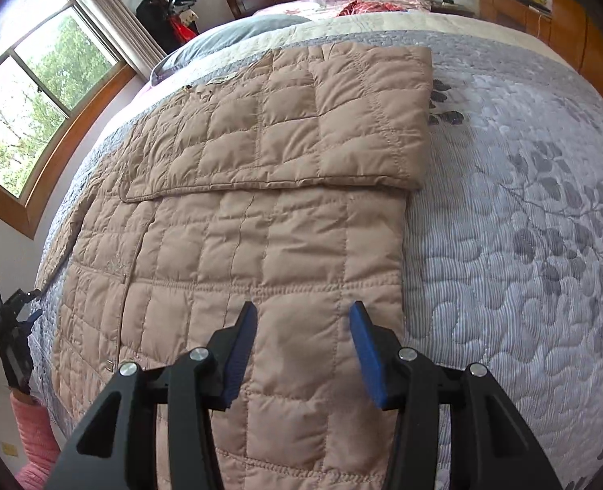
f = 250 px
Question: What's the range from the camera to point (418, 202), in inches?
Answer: 6.1 inches

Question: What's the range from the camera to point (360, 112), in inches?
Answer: 6.6 inches

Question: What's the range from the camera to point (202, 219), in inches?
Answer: 7.7 inches

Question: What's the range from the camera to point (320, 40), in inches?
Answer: 12.6 inches

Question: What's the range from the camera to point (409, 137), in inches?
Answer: 5.7 inches

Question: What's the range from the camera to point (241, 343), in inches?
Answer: 3.4 inches

